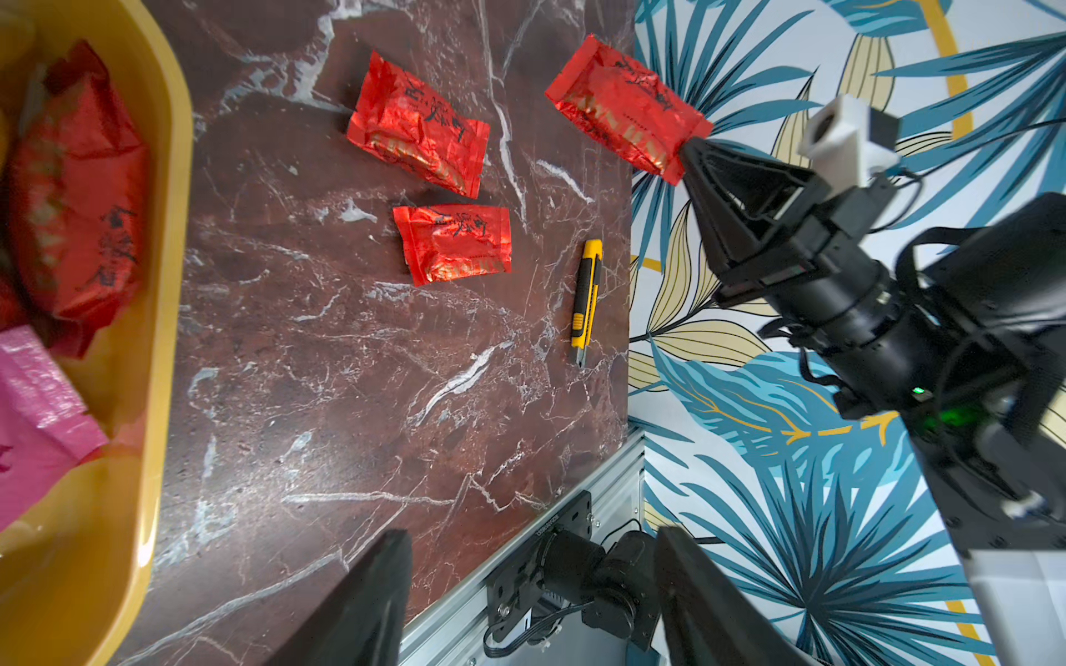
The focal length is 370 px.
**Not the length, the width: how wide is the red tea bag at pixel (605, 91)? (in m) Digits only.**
0.055

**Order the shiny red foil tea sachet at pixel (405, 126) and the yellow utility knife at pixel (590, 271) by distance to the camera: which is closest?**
shiny red foil tea sachet

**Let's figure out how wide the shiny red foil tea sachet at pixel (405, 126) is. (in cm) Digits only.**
5.2

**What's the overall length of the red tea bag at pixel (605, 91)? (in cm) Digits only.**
9.1

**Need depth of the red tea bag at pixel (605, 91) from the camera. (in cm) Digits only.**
24.3

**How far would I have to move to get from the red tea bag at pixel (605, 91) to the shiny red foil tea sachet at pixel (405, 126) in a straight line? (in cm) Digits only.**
13.3

